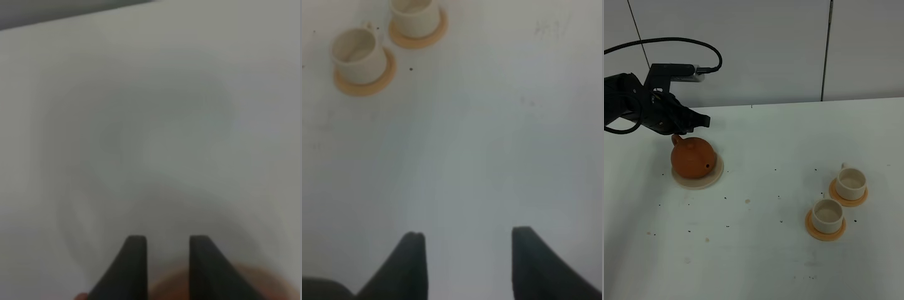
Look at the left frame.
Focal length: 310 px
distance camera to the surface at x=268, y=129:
17 cm
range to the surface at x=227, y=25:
18 cm
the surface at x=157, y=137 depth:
17 cm
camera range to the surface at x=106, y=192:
16 cm
